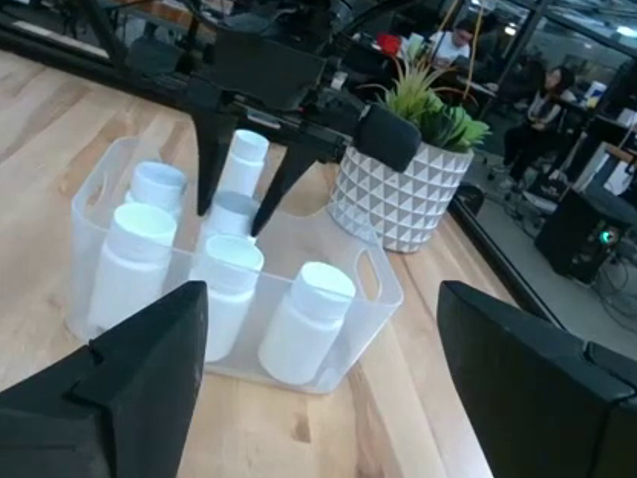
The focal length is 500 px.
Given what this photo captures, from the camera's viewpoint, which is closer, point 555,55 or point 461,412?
point 461,412

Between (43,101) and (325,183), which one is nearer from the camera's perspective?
(43,101)

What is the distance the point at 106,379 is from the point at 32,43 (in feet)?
2.44

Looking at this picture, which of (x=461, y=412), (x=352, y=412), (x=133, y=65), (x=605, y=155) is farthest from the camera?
(x=605, y=155)

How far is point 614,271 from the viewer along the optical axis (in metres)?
3.37

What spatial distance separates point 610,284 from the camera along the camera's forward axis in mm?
3315

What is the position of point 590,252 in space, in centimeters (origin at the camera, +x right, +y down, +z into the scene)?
(169.3, 7.9, 322.1)

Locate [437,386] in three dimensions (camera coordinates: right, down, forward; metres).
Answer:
(0.088, 0.111, 0.383)

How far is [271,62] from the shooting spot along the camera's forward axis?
0.24 m

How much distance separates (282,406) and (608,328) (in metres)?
3.01

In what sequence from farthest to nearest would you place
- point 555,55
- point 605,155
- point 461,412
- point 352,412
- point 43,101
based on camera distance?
1. point 555,55
2. point 605,155
3. point 43,101
4. point 461,412
5. point 352,412

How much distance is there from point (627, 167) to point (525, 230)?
76.1 cm

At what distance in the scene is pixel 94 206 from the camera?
31.7 cm

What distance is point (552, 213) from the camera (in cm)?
355.0

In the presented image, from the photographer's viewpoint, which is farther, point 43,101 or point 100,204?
point 43,101

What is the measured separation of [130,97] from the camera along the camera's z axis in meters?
0.67

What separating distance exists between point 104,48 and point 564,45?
4497mm

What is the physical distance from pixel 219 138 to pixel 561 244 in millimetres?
3475

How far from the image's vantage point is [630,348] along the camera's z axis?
271.0 centimetres

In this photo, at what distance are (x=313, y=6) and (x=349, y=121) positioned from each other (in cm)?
7.0

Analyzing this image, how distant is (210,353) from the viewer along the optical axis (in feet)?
0.96

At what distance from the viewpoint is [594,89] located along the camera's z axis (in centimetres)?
361.6

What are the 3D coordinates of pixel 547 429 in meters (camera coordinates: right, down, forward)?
(0.035, 0.029, 0.078)
